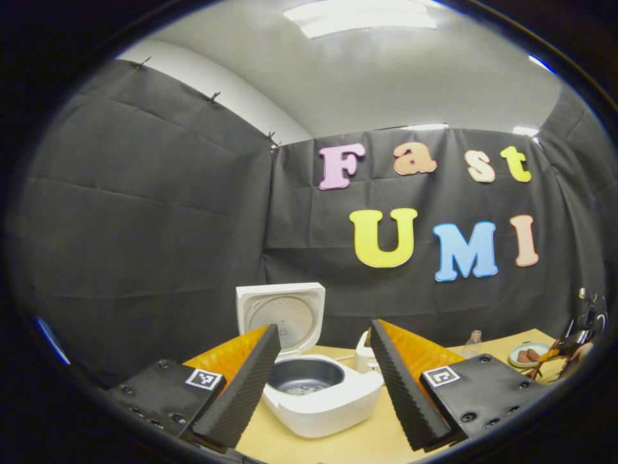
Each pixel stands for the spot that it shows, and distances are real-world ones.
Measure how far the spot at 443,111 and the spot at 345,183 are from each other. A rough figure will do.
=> 236 centimeters.
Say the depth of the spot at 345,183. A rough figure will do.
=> 116 centimeters.
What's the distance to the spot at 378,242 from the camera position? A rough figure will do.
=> 98 centimeters.
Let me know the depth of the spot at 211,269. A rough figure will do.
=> 92 centimeters.
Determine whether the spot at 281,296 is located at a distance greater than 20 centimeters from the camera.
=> Yes.
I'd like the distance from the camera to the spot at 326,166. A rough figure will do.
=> 126 centimeters.
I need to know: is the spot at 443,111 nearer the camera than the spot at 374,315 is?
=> No.
